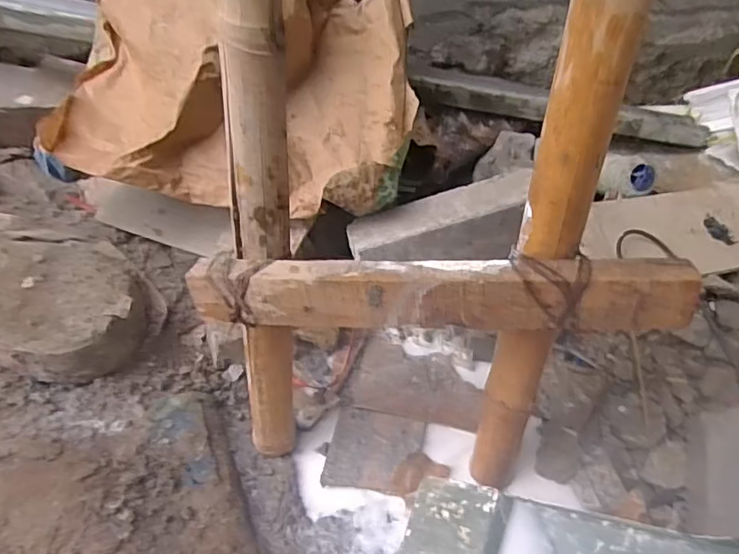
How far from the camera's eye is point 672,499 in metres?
0.633

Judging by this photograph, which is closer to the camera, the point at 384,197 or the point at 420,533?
the point at 420,533

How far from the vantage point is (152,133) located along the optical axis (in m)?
0.817

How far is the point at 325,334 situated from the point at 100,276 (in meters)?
0.324

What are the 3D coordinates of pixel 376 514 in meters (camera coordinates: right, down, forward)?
(0.010, 0.305, 0.698)

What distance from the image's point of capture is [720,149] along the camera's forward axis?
3.500ft

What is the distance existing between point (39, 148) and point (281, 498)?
576mm

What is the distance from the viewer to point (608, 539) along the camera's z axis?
1.798ft

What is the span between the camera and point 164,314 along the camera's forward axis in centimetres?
86.8

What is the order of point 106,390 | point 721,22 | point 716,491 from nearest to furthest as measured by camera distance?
point 716,491 → point 106,390 → point 721,22

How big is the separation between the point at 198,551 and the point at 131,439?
0.616 ft

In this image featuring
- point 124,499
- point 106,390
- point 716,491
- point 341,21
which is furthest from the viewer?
point 341,21

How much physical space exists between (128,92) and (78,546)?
24.71 inches

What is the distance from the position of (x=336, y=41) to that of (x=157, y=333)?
51.6 cm

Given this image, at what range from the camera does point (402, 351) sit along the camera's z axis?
0.853 meters

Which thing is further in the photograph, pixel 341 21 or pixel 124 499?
pixel 341 21

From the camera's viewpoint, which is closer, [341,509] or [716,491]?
[716,491]

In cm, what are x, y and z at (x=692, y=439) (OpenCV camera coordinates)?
(39.9, 20.2, 66.1)

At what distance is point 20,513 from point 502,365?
1.911ft

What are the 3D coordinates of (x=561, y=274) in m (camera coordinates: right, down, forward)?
(0.171, -0.001, 0.498)

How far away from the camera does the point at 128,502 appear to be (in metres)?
0.667

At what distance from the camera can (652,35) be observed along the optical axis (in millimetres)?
1068

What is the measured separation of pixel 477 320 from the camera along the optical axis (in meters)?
0.522
